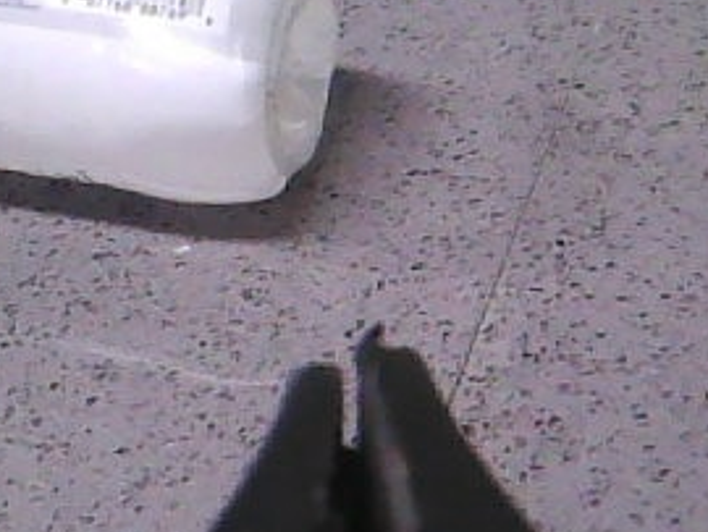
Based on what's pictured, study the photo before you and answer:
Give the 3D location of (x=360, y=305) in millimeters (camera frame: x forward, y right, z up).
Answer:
(312, 2, -9)

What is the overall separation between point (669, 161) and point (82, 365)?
0.520 ft

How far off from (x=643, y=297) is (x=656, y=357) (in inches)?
0.71

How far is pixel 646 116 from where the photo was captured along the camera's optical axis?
353 mm

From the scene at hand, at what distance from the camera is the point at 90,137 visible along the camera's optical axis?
1.000ft

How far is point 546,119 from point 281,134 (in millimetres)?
83

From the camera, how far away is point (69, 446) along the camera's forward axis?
289 mm

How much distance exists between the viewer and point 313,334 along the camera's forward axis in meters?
0.31

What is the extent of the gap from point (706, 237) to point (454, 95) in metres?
0.08

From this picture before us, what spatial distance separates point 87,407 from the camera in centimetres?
29.6

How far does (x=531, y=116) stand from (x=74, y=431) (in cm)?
14.9

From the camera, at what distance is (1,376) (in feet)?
1.00

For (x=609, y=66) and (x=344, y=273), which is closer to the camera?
(x=344, y=273)

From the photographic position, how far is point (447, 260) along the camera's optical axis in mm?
321

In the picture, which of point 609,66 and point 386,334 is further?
point 609,66

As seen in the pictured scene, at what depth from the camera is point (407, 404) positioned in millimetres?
105

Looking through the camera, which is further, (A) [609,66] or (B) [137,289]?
(A) [609,66]

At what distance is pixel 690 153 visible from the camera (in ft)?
1.12

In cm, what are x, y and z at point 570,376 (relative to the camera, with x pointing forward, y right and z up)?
(29.5, 4.8, -2.4)

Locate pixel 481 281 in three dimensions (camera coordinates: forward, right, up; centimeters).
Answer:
(31.5, 3.1, -0.4)
